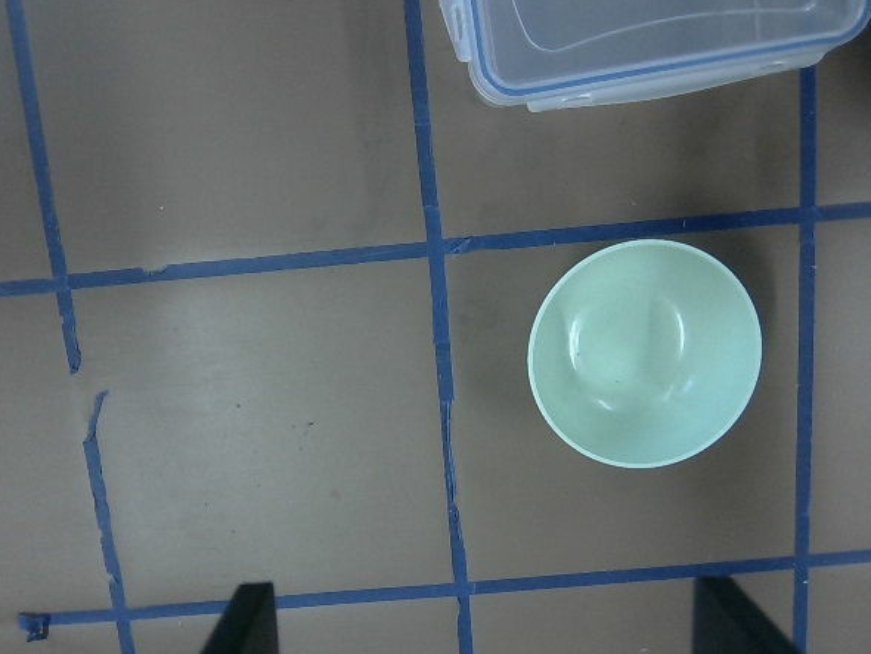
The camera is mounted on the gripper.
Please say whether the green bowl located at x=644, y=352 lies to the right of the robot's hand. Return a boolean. true
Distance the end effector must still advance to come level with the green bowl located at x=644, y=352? Something like 29.5 centimetres.
